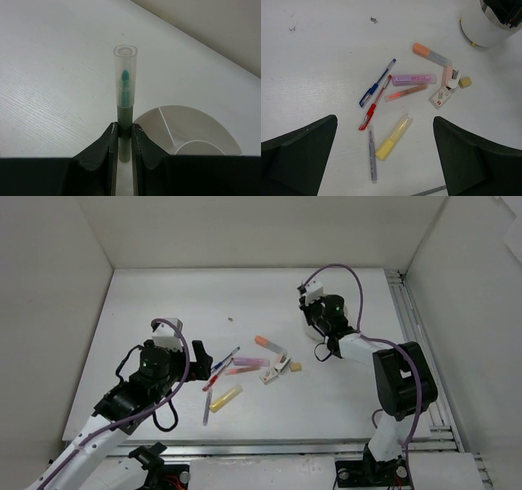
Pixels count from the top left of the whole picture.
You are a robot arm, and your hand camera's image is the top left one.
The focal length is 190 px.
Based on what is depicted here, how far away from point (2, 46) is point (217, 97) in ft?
1.217

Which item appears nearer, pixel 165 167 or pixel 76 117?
pixel 165 167

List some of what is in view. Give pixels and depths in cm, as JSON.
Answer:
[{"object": "thin green pen", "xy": [125, 90], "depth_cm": 11.8}, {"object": "round white compartment dish", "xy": [198, 126], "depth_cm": 21.4}]

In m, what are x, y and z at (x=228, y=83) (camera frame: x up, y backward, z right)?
(0.029, -0.376, 0.194)

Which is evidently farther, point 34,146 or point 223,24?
point 223,24

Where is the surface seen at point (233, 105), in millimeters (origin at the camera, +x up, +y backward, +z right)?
(-13, -356, 194)

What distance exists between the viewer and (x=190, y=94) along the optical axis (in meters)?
0.337

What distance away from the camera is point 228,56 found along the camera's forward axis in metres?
0.406

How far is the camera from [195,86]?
0.349m

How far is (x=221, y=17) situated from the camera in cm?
35.0

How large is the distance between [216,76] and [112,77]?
0.208m

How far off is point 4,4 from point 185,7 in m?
0.322

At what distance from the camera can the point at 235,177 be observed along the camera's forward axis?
0.032m

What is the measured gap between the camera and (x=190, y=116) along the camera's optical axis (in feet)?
0.699

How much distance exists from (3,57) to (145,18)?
0.877ft

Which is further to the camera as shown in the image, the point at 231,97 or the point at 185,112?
the point at 231,97

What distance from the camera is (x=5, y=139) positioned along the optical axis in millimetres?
227

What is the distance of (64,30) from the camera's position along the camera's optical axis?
321mm
